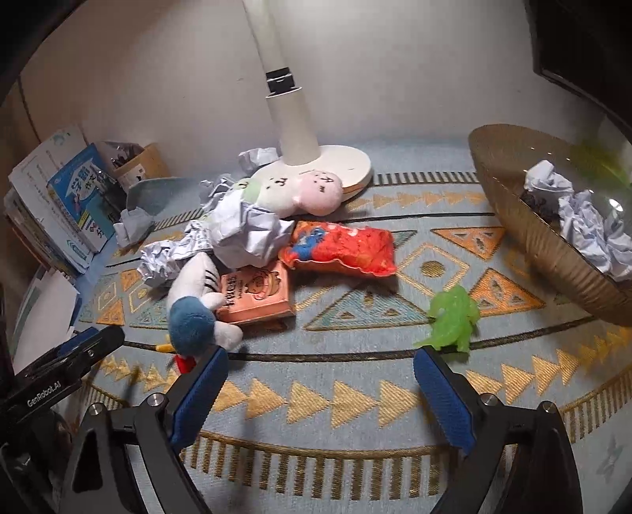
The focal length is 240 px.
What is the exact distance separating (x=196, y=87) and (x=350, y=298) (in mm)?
399

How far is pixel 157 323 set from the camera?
0.20 m

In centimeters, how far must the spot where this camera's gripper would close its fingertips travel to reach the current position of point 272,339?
5.0

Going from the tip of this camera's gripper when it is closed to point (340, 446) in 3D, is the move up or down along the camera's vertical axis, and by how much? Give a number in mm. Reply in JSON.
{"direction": "down", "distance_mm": 57}

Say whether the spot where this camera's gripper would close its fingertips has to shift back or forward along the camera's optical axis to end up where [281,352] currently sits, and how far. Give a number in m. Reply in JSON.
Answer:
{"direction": "forward", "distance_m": 0.029}

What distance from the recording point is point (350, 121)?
30.9 cm

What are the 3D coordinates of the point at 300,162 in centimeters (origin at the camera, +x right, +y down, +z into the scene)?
(-2.4, -15.4, 29.3)

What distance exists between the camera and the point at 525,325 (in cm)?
12.5

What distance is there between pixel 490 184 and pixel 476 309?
8.6 cm

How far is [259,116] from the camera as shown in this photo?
309mm

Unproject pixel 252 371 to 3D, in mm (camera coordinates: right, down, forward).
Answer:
(-45, 62, 154)

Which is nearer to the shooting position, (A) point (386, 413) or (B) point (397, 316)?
(A) point (386, 413)

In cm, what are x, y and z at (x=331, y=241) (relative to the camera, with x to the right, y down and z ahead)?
(0.9, -2.8, 17.5)

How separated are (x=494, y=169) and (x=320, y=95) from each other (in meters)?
0.26

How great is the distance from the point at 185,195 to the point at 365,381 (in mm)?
417

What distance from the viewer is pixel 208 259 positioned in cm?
17.4

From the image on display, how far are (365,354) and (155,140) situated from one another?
489 mm

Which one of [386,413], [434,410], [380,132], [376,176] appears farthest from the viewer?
[380,132]

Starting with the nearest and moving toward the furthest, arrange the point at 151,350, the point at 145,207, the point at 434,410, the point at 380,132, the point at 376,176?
the point at 434,410 → the point at 151,350 → the point at 376,176 → the point at 380,132 → the point at 145,207

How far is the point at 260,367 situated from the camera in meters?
0.15

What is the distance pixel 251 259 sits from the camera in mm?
166

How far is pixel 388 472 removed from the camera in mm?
97

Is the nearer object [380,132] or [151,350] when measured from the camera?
[151,350]

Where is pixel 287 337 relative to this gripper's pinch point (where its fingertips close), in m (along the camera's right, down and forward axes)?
(-0.023, 0.003, 0.036)

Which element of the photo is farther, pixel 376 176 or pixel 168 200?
pixel 168 200

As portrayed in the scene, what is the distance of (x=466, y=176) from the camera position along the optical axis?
0.796 ft

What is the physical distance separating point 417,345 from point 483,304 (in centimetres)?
6.1
